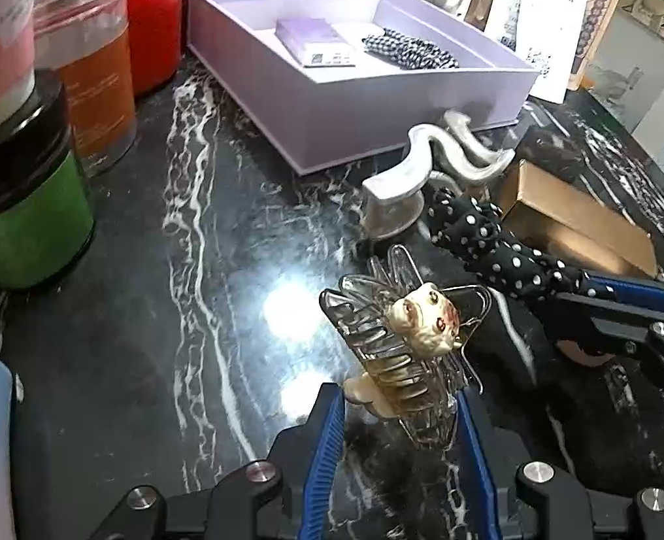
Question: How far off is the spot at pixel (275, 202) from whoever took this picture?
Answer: It's roughly 8.2in from the lens.

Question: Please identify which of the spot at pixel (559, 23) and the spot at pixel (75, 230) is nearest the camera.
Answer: The spot at pixel (75, 230) is closer to the camera.

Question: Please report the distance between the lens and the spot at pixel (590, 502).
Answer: It's 2.2in away.

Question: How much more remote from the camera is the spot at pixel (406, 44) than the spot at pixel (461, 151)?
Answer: Around 4.6in, I think.

